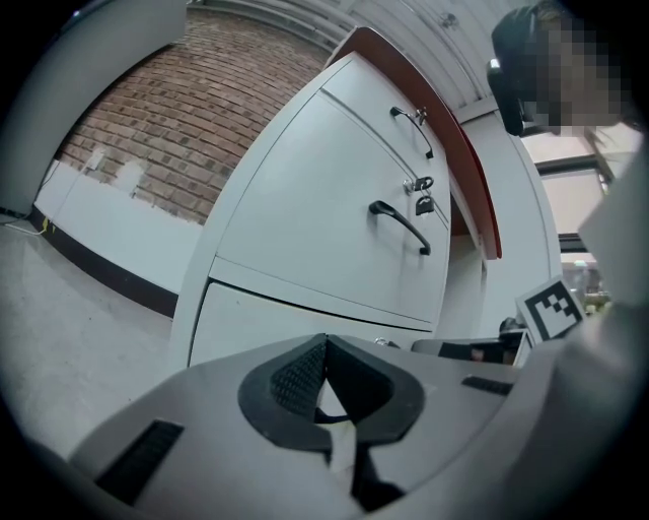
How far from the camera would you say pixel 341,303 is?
Looks like 0.114 meters.
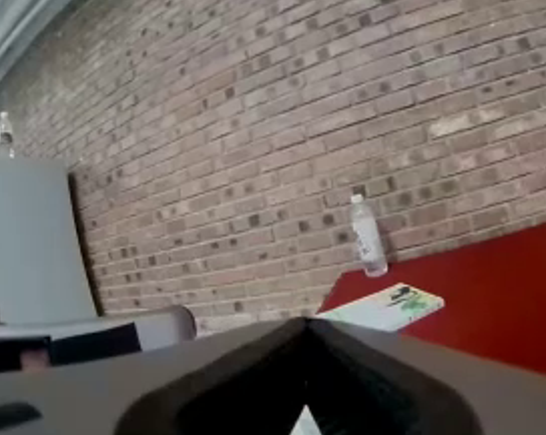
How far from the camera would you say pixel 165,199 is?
Looks like 1.223 meters.
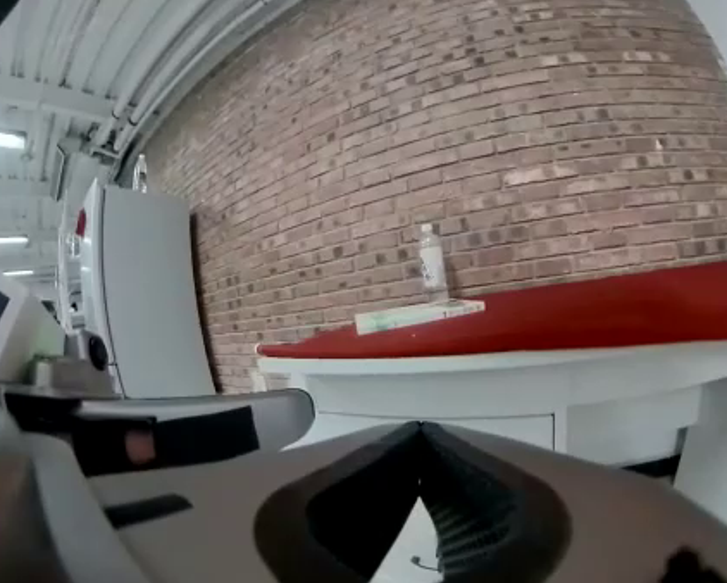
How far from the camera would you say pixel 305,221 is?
Looks like 1.071 meters.
